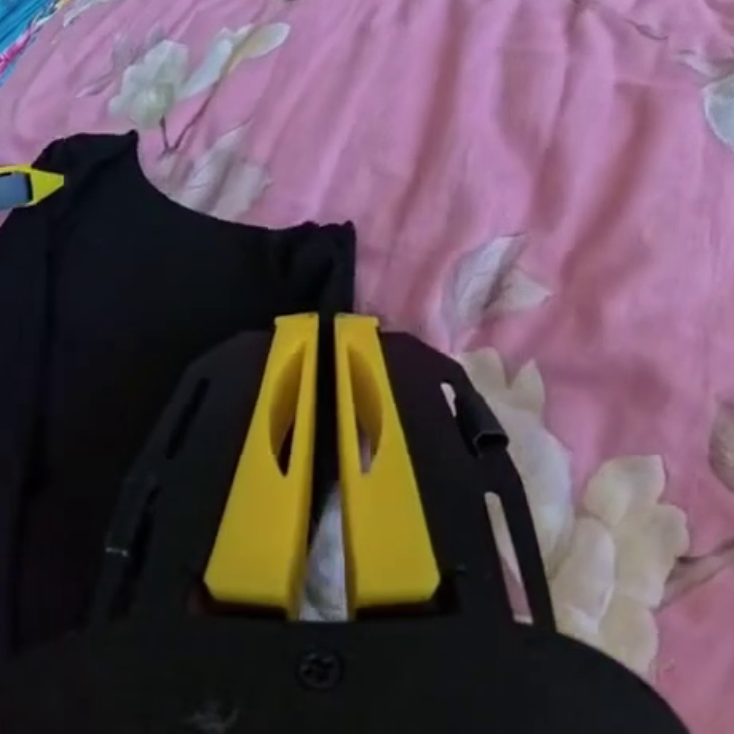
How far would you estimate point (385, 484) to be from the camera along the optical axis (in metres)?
0.08

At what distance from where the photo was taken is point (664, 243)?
16.2 cm

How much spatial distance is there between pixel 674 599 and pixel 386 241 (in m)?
0.19

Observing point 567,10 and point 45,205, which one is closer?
point 567,10

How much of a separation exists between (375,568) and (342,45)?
0.905ft

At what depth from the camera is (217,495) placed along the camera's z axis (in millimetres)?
72

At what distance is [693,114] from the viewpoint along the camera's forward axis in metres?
0.17

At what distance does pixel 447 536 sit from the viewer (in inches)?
2.74

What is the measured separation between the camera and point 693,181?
0.16m

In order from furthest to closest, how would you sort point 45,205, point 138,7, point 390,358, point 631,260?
point 138,7, point 45,205, point 631,260, point 390,358

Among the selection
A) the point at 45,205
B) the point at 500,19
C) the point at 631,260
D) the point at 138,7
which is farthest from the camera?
the point at 138,7

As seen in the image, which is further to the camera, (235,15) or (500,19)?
(235,15)

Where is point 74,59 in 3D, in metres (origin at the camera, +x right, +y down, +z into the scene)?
(-0.311, -0.325, 0.341)

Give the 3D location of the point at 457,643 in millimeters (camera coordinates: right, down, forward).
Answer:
(12, 35, 51)

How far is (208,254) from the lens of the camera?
0.726 feet

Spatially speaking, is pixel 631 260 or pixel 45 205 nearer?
pixel 631 260

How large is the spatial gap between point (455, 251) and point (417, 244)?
0.02m

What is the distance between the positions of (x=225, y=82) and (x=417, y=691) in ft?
1.07

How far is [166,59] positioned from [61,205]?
15.1 cm

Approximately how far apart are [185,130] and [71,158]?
0.10 m

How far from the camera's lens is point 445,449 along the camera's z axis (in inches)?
3.27

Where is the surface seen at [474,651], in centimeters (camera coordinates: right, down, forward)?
(1.4, 3.6, 5.0)

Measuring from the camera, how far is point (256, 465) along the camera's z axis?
7.8 centimetres
